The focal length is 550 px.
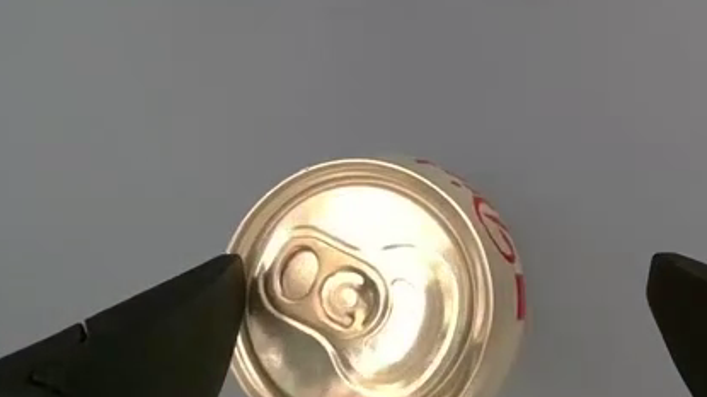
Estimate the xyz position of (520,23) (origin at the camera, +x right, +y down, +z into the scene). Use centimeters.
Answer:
(8.5, -8.9, 27.1)

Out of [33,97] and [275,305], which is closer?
[275,305]

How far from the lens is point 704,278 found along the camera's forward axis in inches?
3.44

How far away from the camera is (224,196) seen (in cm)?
27.3

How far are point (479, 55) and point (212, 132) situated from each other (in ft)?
0.458

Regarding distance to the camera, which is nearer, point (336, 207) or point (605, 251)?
point (336, 207)

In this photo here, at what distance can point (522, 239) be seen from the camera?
24.6cm

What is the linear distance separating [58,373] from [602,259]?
0.226 metres

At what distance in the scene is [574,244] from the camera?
0.242 metres

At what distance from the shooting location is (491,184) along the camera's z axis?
0.834 feet

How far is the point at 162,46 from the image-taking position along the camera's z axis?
29.8 cm

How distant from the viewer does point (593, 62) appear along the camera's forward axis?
0.854ft

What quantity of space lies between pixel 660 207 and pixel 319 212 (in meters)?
0.191

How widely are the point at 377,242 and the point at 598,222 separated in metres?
0.168

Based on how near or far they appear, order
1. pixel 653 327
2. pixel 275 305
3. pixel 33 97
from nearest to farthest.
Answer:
1. pixel 275 305
2. pixel 653 327
3. pixel 33 97

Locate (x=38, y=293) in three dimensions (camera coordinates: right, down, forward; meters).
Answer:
(-0.150, 0.045, 0.275)

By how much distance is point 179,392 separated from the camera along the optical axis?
0.280ft

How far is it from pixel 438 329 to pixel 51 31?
0.297m

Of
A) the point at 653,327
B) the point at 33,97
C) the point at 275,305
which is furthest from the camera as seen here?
the point at 33,97

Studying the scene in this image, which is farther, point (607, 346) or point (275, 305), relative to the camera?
point (607, 346)

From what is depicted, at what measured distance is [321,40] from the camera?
0.936ft

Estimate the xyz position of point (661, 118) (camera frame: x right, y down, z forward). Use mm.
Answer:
(146, -38, 249)

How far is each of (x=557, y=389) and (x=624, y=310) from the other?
0.146 feet
